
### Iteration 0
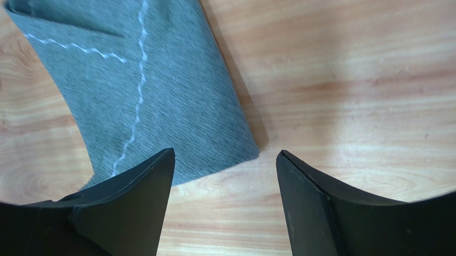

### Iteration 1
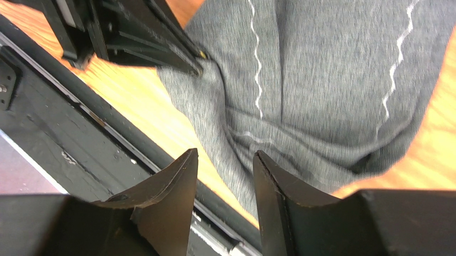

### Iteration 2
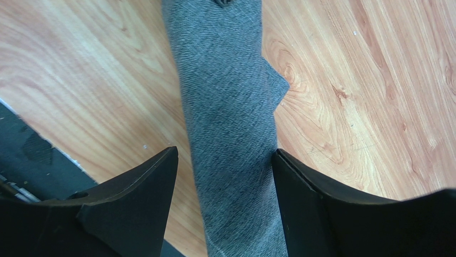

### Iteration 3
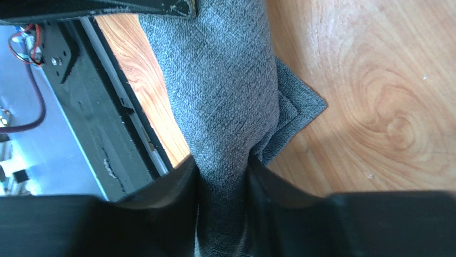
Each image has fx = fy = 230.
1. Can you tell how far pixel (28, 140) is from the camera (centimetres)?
About 47.6 cm.
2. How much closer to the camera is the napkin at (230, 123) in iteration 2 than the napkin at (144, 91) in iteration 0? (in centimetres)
10.0 cm.
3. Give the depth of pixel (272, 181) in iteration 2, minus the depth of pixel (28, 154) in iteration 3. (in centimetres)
-36.1 cm.
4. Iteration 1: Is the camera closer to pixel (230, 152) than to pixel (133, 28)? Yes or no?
No.
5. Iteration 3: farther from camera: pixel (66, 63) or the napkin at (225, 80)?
Pixel (66, 63).
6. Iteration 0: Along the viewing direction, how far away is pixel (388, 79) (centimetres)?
About 16.2 cm.
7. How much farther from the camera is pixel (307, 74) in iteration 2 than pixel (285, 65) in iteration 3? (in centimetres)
8.1 cm.
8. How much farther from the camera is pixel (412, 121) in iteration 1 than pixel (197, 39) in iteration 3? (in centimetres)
8.7 cm.
